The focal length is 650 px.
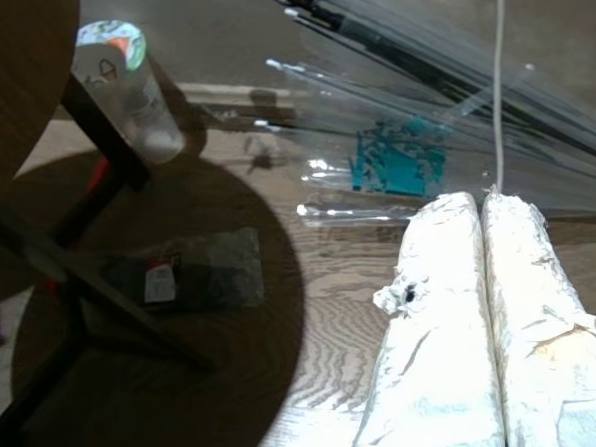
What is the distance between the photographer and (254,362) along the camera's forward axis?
2.597 ft

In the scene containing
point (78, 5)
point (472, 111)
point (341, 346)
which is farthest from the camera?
point (341, 346)

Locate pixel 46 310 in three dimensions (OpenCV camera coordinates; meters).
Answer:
(-0.315, 0.113, 0.893)

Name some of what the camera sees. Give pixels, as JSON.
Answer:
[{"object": "clear umbrella", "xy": [481, 121]}]

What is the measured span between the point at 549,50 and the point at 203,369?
0.551 m

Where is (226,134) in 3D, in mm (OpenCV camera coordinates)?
(-98, -127, 969)

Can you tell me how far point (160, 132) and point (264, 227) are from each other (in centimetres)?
19.9

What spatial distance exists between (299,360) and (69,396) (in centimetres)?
27.2

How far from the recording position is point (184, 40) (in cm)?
82.9

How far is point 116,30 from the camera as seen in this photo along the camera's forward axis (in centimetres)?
81.6

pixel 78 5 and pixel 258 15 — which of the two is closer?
pixel 78 5

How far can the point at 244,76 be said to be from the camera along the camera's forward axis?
2.877 feet

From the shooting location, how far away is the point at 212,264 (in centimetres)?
86.9

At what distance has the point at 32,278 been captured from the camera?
0.921 m

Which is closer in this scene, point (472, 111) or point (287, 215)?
point (472, 111)

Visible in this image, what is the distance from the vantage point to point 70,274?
531mm

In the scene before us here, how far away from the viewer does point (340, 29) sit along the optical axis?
25.73 inches

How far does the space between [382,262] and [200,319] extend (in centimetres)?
23.9
